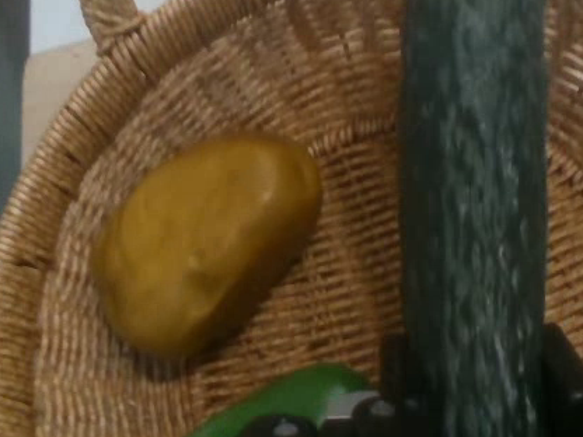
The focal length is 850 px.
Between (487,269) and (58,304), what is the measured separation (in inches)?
7.58

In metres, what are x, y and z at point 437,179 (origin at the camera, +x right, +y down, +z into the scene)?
(0.028, -0.007, 0.162)

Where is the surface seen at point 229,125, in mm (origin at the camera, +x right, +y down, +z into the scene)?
(-24, -36, 332)

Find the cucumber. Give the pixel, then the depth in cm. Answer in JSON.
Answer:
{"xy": [474, 223], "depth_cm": 15.8}

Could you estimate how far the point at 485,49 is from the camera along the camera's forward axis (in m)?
0.164

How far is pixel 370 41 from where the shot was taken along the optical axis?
12.69 inches

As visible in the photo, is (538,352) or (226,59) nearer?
(538,352)

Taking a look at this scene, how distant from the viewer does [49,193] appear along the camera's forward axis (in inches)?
11.84

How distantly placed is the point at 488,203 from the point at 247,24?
17.8 cm

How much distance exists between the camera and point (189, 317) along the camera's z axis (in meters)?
0.291

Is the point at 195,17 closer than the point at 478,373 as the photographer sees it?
No

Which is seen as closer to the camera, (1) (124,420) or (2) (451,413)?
(2) (451,413)

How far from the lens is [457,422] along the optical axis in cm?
15.0

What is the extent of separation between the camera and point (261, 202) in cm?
29.4

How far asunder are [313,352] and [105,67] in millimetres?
127

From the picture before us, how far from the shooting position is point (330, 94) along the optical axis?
13.07 inches

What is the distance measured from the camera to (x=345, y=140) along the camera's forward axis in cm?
33.5

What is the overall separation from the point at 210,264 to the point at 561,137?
13.3cm
